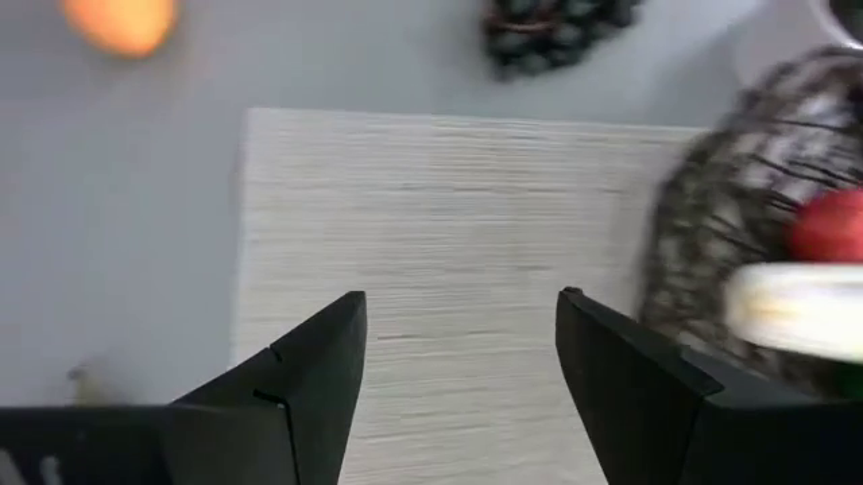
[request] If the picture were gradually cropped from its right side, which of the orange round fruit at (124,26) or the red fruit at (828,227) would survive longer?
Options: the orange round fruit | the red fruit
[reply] the orange round fruit
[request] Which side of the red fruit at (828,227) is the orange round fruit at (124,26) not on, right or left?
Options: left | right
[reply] right
